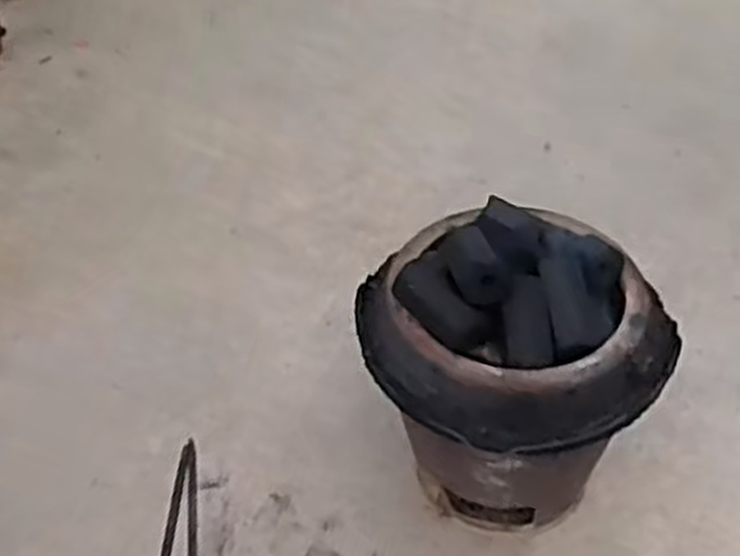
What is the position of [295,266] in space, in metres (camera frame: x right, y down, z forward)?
(-0.105, -0.018, 1.301)

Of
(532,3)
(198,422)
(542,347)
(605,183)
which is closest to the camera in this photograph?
(542,347)

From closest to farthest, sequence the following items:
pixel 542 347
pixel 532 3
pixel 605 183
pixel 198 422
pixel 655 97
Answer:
pixel 542 347, pixel 198 422, pixel 605 183, pixel 655 97, pixel 532 3

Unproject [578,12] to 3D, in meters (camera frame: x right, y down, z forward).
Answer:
(0.449, -0.573, 1.896)

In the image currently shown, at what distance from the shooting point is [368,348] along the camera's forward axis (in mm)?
883

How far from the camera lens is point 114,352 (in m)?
1.195

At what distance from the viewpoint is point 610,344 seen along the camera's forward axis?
0.813m

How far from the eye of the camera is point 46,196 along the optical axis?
57.86 inches

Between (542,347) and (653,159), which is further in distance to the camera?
(653,159)

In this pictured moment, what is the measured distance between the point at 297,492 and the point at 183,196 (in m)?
0.596

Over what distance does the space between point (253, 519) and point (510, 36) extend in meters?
1.181

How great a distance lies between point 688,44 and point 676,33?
0.135ft

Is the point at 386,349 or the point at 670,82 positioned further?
the point at 670,82

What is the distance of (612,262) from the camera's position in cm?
87.0

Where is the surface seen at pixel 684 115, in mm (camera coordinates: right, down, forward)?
(574, -296, 1614)

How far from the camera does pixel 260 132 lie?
5.154 feet

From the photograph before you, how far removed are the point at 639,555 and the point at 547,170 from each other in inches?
27.20

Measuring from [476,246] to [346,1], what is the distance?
1270 millimetres

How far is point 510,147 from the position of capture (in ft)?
4.965

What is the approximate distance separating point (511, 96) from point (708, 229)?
460 millimetres

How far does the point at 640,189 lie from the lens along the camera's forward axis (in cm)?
143.9

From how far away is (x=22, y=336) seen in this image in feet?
4.047
